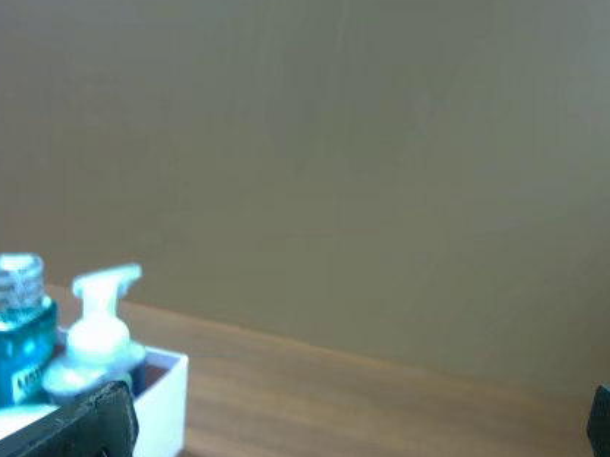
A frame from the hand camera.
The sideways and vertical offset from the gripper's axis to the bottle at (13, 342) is 0.256 metres to the left and 0.137 metres down.
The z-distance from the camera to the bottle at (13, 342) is 0.332 metres.
